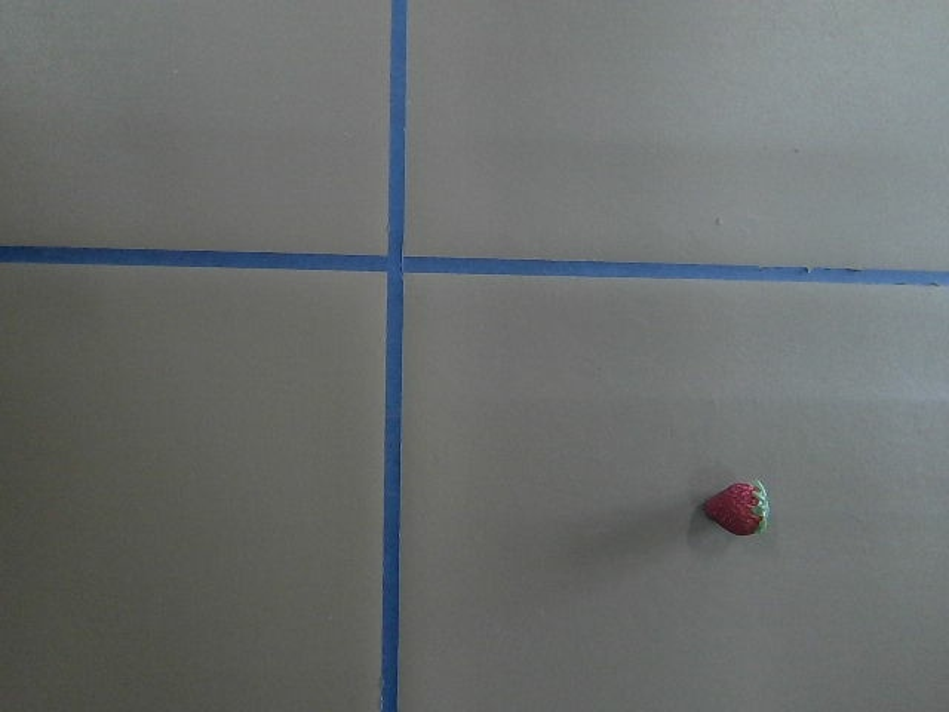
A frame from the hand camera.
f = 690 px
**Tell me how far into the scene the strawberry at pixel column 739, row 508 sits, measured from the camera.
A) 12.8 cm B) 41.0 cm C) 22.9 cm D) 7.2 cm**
B)

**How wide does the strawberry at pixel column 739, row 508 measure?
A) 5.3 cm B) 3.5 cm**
B)

